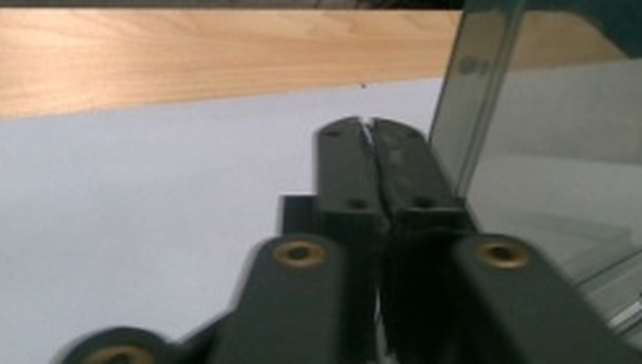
Is the distance from the camera to the spot at pixel [9, 24] greater than the distance to the spot at pixel [92, 328]? Answer: yes
Is the distance from the camera to the spot at pixel [87, 263] greater than the distance to the spot at pixel [68, 19]? Answer: no
Is the distance from the camera to the spot at pixel [131, 74] greater than the distance to the spot at pixel [144, 154]? Answer: yes
Does the spot at pixel [68, 53] fall at a range of less than 52 cm from the camera? Answer: yes
In the actual world, the spot at pixel [144, 154] is how far from the spot at pixel [68, 53] (cm)? Answer: 9.5
Give the 3D distance separating the spot at pixel [92, 328] and the spot at pixel [87, 263]. In cm, please. Answer: 2.4
